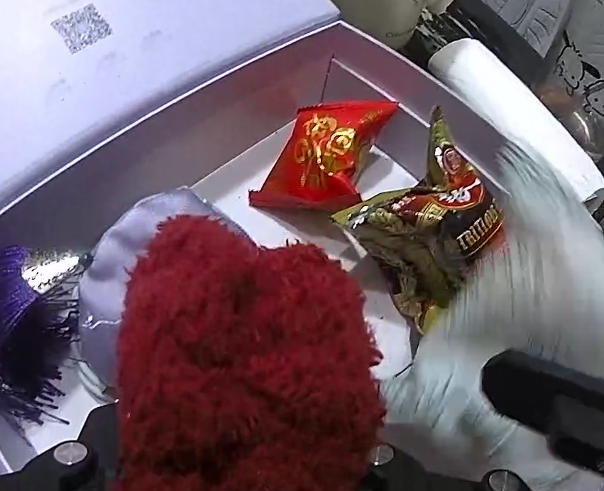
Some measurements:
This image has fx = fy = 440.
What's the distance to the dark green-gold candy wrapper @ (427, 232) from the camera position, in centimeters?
14.4 cm.
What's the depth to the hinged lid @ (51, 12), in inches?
5.1 in.
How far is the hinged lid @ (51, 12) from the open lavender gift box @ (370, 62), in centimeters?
14.1 cm.
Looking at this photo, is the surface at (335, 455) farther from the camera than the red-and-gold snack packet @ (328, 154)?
No.
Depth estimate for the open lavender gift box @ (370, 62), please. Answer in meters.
0.192 m.
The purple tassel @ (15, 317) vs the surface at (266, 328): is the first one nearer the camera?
No.
